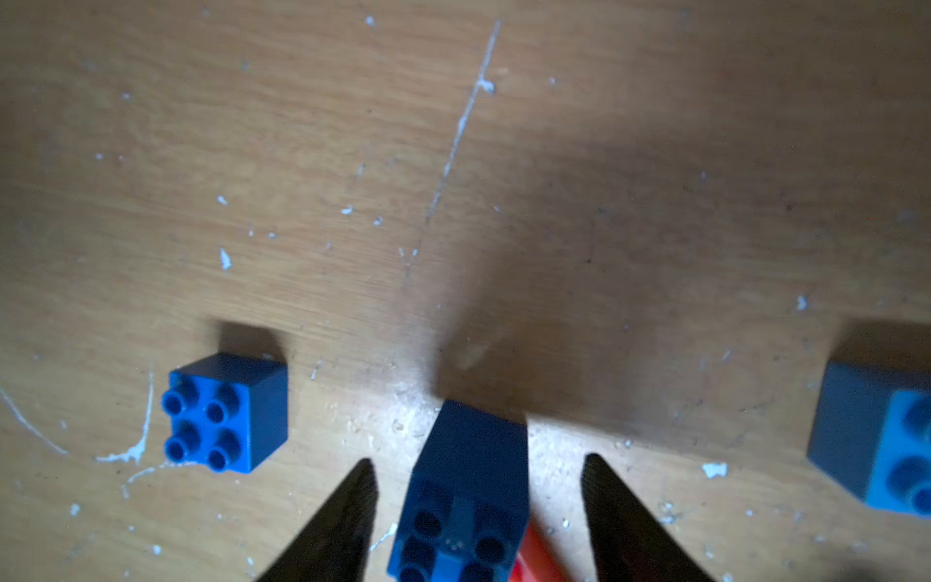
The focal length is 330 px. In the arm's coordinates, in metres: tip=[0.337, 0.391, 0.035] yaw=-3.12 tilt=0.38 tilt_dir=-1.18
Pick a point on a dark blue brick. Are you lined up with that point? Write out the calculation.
Dark blue brick: pixel (466, 484)
Spot straight below the gripper: (473, 474)
Gap right in the image ≈ 0.000 m
Gap up in the image ≈ 0.004 m
Image right, in the arm's axes = (cos(yaw), sin(yaw)) = (cos(-3.12), sin(-3.12)) = (-1.000, -0.022)
Image up, in the arm's axes = (-sin(yaw), cos(yaw)) = (0.022, -1.000)
Move = gap right × image right + gap up × image up = 0.000 × (-1.000, -0.022) + 0.004 × (0.022, -1.000) = (0.000, -0.004) m
Goal = tip + move = (0.337, 0.391) + (0.000, -0.004) = (0.337, 0.387) m
Length of the move = √(0.000² + (-0.004)²) = 0.004 m
Lined up (within 0.02 m)? 0.004 < 0.02, so yes
